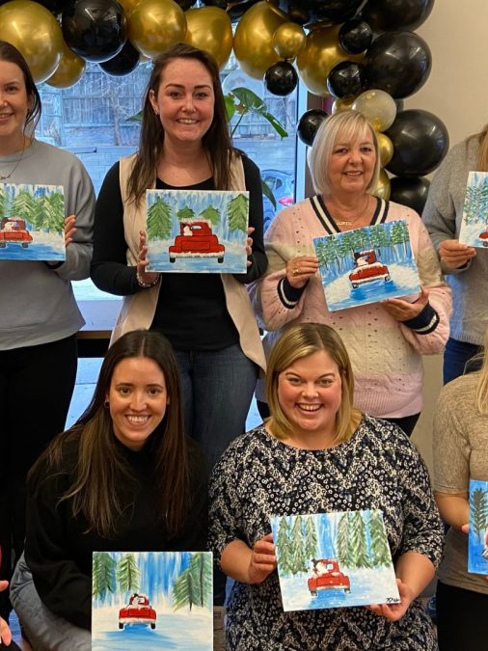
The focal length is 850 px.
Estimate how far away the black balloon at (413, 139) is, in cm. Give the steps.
Edges: (416, 108), (416, 177)
Physical size: about 26.0 cm
Size in pixels = 177 - 108 = 69 px
Distance = focal length * physical size / size in pixels = 850 * 26.0 / 69 = 320.3 cm
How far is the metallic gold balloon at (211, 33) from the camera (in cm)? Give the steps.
Edges: (220, 8), (220, 69)
Physical size: about 22.7 cm
Size in pixels = 69 - 8 = 61 px
Distance = focal length * physical size / size in pixels = 850 * 22.7 / 61 = 316.3 cm
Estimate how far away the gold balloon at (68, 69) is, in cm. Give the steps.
Edges: (74, 52), (53, 87)
Physical size: about 15.4 cm
Size in pixels = sqrt((74 - 53)^2 + (87 - 52)^2) = 41 px
Distance = focal length * physical size / size in pixels = 850 * 15.4 / 41 = 319.3 cm
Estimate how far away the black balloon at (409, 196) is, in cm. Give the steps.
Edges: (390, 195), (428, 194)
Physical size: about 14.9 cm
Size in pixels = sqrt((428 - 390)^2 + (195 - 194)^2) = 38 px
Distance = focal length * physical size / size in pixels = 850 * 14.9 / 38 = 333.3 cm
